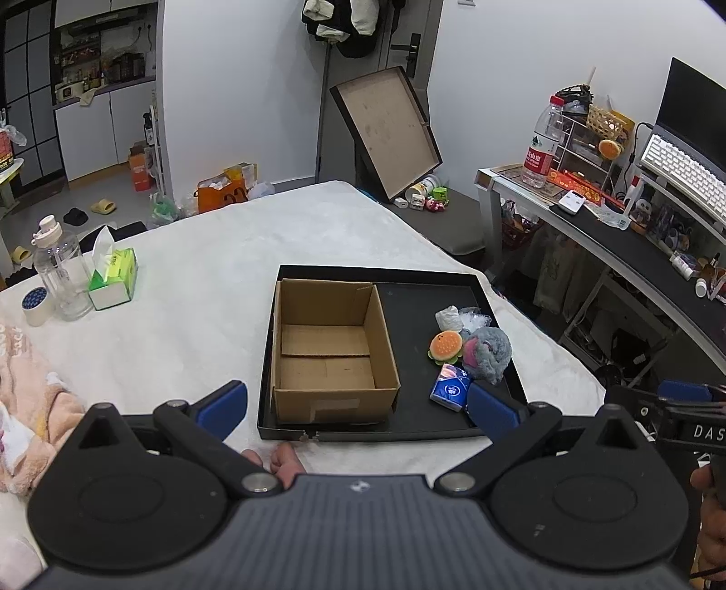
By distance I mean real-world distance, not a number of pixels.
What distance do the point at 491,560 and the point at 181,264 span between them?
0.770 metres

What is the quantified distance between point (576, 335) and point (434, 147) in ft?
2.688

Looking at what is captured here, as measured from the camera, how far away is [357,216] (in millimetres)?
882

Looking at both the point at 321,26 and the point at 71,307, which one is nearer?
the point at 71,307

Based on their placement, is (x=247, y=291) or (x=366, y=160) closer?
(x=247, y=291)

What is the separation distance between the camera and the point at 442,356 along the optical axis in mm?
532

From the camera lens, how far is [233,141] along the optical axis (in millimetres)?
1529

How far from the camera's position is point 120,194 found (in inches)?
69.14

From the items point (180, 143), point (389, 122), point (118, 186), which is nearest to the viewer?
point (389, 122)

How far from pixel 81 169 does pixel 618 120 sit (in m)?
3.142

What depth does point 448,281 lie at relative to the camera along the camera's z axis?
689 millimetres

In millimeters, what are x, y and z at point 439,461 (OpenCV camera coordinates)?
(113, 219, 421)

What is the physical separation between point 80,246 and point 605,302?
200.8 centimetres

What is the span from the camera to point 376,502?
2.11 inches

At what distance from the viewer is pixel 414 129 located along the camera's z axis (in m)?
1.079

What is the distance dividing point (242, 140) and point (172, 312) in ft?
4.415

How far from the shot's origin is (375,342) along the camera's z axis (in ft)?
1.636

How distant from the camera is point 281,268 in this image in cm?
63.6

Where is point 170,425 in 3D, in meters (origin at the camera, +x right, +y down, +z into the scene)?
(-0.050, 0.033, 0.076)

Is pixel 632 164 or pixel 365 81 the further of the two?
pixel 365 81

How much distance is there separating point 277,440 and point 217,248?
48.6 centimetres

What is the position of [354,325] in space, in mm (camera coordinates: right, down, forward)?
(-5, 38, 563)

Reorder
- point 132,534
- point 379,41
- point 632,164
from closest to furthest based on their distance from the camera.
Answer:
1. point 132,534
2. point 632,164
3. point 379,41
